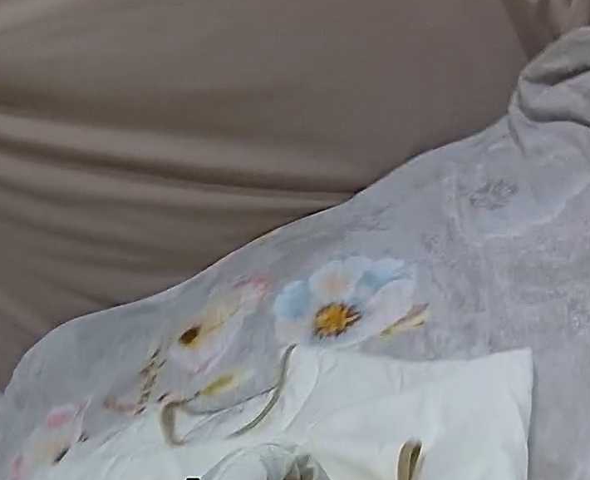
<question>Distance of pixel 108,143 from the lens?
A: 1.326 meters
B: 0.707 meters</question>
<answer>B</answer>
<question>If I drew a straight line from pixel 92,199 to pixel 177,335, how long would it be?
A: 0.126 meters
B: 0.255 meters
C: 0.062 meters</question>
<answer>B</answer>
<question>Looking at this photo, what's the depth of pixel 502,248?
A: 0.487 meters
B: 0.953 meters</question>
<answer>A</answer>
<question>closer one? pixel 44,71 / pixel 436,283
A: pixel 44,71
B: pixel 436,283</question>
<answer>B</answer>
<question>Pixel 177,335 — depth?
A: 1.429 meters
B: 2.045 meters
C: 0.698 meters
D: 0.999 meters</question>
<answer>C</answer>
